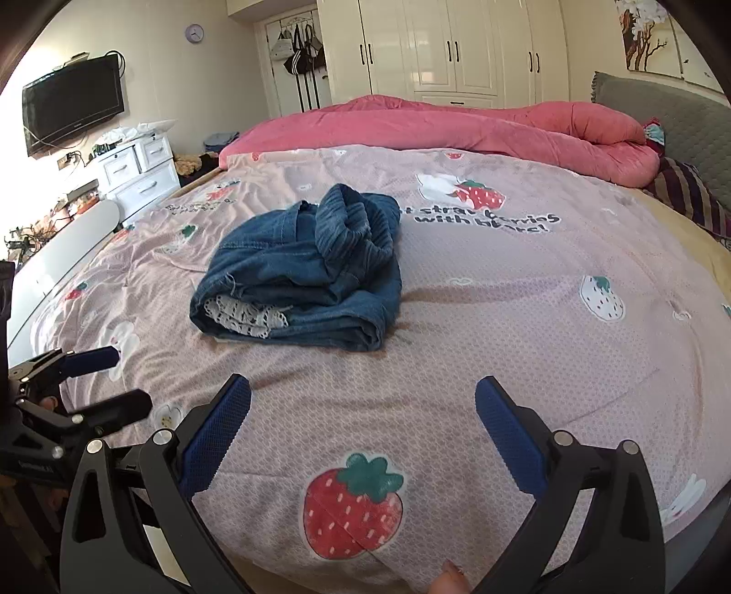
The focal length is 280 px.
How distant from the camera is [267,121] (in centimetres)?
94.7

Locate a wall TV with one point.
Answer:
(73, 105)

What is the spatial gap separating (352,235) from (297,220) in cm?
8.6

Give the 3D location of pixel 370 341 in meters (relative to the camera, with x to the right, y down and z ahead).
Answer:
(0.006, 0.029, 0.201)

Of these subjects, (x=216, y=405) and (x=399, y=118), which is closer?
(x=216, y=405)

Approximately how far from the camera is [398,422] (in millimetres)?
156

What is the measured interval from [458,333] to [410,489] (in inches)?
4.66

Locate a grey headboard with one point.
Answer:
[676, 114]

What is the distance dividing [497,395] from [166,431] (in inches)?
4.48

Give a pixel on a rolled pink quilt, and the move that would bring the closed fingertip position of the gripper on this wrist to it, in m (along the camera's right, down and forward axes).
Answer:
(457,133), offset (0.247, -0.478, 0.481)

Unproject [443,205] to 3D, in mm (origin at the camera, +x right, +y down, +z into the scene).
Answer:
(118, -141, 384)

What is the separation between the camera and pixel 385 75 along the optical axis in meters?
2.022

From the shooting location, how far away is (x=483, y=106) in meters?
2.009

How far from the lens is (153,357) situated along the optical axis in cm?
21.7

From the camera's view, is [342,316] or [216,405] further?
[342,316]

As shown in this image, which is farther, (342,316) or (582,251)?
(582,251)

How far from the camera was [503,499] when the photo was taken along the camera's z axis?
0.111m

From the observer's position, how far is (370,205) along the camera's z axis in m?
0.279

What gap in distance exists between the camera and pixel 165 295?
29.4 cm

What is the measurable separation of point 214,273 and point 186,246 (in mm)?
234
